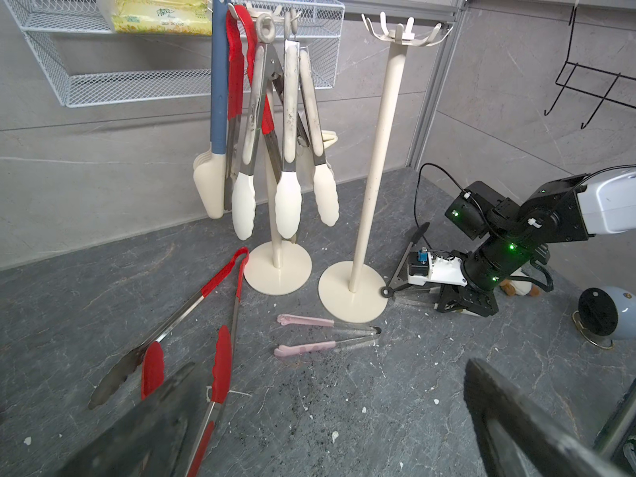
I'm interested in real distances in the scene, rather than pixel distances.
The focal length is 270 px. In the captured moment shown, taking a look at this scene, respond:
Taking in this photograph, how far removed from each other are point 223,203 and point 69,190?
0.348 m

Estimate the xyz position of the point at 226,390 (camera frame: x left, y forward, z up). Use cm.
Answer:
(11.9, 36.8, -18.7)

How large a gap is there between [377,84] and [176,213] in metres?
0.602

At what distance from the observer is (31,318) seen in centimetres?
47.2

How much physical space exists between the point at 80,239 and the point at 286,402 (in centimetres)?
53.2

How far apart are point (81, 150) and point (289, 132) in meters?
0.434

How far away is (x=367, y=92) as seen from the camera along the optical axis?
0.708 m

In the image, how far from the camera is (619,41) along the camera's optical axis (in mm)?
446

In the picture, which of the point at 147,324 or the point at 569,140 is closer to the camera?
the point at 147,324

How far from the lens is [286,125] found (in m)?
0.318

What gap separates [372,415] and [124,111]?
635 mm

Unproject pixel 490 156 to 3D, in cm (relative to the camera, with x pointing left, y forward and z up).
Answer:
(-48.9, 71.9, 21.8)

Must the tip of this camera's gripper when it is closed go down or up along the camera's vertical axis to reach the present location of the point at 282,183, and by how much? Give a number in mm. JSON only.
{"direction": "up", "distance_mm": 115}

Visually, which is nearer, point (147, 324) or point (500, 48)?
point (147, 324)

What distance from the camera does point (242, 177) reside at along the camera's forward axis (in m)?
0.337

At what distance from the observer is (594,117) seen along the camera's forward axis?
1.661 feet

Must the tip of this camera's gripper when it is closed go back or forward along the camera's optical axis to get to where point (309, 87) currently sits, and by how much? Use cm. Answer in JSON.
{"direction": "forward", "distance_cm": 23.3}

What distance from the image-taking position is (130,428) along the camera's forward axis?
71 mm

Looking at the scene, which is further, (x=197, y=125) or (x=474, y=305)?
(x=197, y=125)

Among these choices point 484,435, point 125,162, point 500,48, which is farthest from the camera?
point 500,48

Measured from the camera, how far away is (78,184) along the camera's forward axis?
0.531 metres

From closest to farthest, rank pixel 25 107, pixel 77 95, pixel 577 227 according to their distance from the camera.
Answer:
pixel 577 227, pixel 77 95, pixel 25 107

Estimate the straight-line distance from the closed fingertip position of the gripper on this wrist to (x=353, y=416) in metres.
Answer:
0.350

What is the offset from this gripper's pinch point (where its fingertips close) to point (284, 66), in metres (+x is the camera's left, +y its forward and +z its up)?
(0.043, 0.201, 0.229)

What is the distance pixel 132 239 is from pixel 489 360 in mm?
739

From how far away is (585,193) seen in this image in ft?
0.906

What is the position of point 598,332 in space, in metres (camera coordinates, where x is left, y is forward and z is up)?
(-0.512, 0.461, -0.161)
